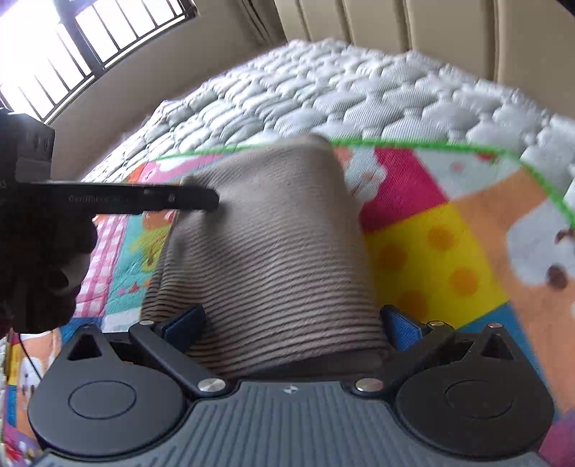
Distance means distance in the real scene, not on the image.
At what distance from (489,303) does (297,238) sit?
0.472ft

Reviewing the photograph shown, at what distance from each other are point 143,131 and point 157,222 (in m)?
0.454

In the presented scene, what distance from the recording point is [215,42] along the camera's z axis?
124.1 centimetres

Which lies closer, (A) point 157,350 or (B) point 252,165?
(A) point 157,350

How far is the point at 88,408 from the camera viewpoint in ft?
0.123

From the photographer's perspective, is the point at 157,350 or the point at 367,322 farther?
the point at 367,322

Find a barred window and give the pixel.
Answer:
(72, 43)

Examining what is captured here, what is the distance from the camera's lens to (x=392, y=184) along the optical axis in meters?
0.234

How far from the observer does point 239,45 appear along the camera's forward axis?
1303 mm

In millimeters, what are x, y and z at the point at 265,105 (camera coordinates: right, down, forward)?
(-43, -236, 414)

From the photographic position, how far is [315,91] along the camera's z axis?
0.396m

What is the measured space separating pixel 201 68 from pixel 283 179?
1631 millimetres

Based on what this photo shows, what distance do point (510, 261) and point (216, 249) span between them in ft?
0.685

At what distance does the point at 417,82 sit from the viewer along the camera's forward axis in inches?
13.39

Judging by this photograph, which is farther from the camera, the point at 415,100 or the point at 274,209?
the point at 415,100

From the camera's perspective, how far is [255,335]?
11.5cm

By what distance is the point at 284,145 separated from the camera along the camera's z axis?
19.6cm

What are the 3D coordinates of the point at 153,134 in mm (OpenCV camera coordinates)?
(-342, -270, 564)
